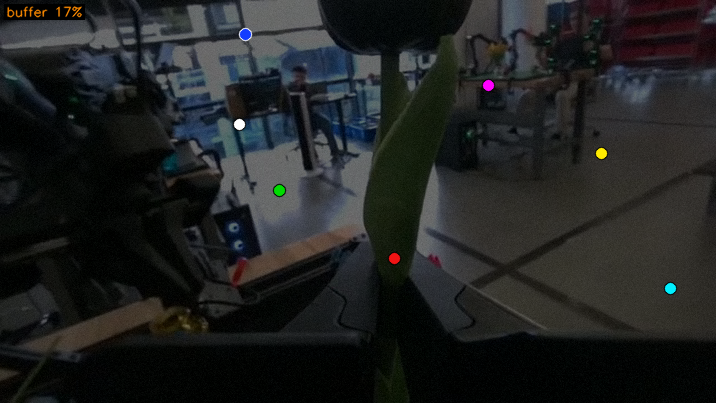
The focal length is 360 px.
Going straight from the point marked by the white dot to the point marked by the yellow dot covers 3.82 metres.
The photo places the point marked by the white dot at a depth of 4.24 metres.
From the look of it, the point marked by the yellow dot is 3.48 metres from the camera.
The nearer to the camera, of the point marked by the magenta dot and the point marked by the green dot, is the point marked by the magenta dot.
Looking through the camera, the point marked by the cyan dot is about 1.68 metres away.
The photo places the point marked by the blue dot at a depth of 4.44 metres.
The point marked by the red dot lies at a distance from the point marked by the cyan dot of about 2.20 metres.
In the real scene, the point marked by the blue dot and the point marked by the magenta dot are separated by 3.00 metres, point to point.
